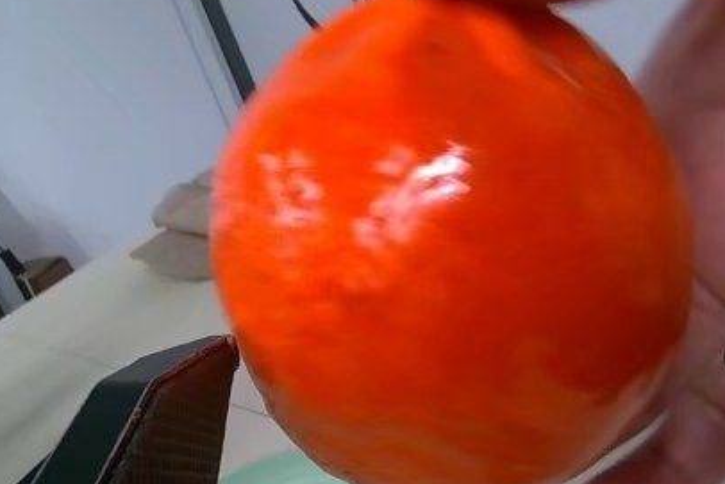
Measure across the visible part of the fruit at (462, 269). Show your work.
Physical span ≈ 6.9 cm
Endpoints: (336, 16), (567, 478)
Span in the image = √((567 − 336)² + (478 − 16)²) = 517 px
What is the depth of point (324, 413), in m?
0.09
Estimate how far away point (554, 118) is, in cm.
8.1
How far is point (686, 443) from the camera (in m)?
0.13
